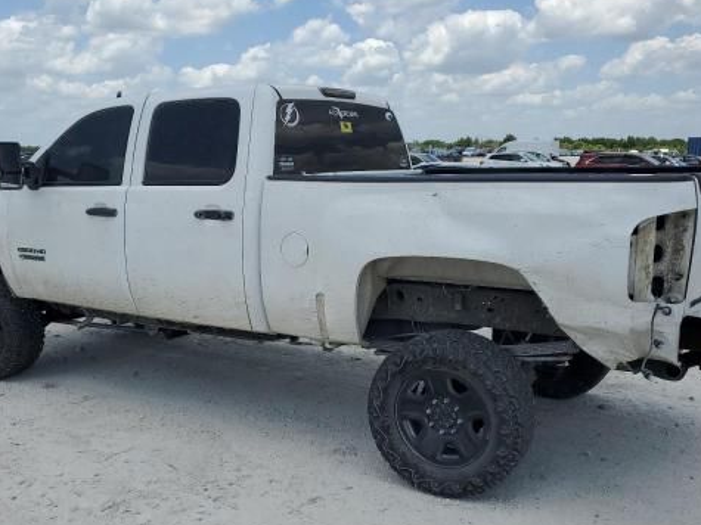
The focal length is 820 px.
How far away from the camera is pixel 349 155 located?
5.19m

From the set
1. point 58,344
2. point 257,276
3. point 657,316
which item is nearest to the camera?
point 657,316

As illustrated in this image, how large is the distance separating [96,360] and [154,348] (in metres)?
0.51

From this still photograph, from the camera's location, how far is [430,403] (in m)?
4.09

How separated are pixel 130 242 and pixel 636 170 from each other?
9.93 feet

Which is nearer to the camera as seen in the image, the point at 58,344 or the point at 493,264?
the point at 493,264

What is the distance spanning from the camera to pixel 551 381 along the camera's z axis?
217 inches

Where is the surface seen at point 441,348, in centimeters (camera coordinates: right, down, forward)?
(44, 42, 397)

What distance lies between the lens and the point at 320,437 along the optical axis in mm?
4888

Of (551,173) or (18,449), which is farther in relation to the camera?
(18,449)

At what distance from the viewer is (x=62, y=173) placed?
18.0ft

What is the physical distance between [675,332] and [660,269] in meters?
0.30

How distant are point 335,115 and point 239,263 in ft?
3.89

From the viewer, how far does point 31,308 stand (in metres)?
5.92

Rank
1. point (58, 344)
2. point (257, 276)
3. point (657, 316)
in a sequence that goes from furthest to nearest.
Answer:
point (58, 344) > point (257, 276) > point (657, 316)

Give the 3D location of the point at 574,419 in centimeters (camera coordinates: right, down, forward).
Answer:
(143, 101, 522)

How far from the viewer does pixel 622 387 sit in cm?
595

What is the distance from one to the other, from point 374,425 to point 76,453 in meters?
1.73

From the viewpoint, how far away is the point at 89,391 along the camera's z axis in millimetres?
5775

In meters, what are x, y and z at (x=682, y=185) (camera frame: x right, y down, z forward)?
(1.40, -0.33, 3.48)

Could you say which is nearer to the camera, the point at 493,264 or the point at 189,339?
the point at 493,264

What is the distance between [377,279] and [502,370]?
880 millimetres

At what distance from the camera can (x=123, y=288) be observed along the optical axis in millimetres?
5125
